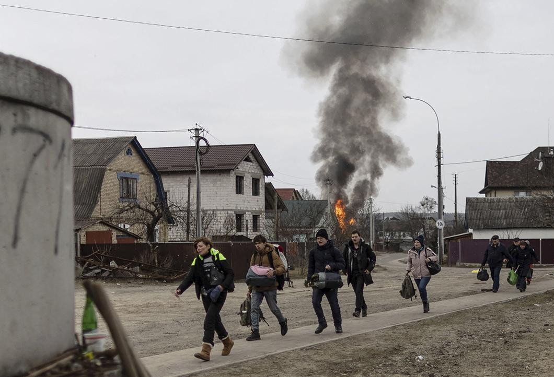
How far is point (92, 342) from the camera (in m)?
4.238
